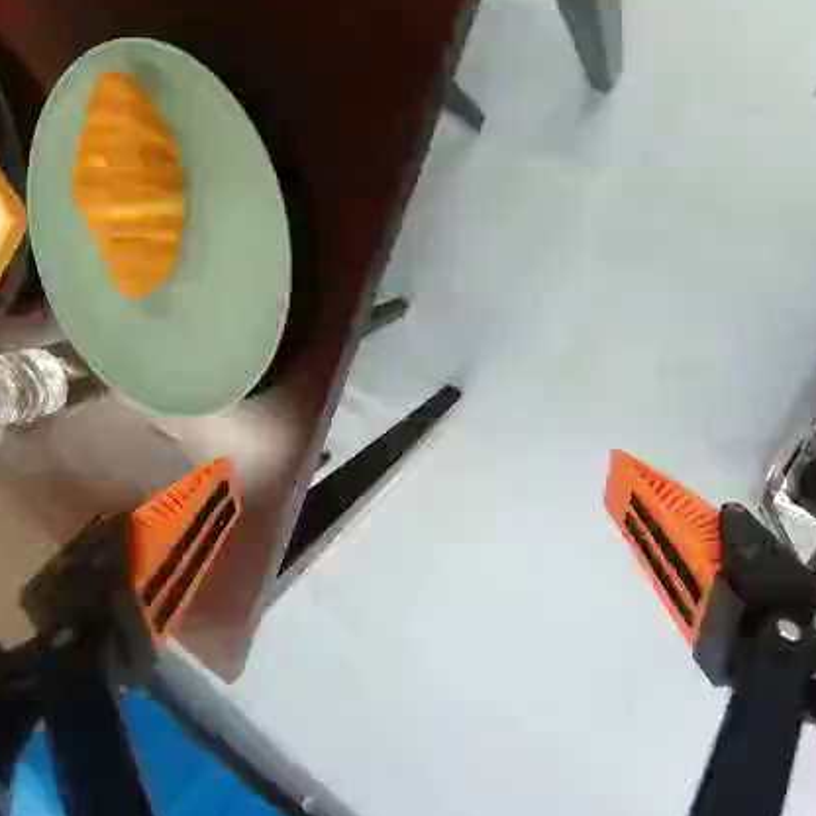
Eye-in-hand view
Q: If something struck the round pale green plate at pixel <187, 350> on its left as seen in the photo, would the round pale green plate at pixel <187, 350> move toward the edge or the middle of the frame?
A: The middle.
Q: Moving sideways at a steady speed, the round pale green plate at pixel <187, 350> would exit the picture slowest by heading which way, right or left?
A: Right.
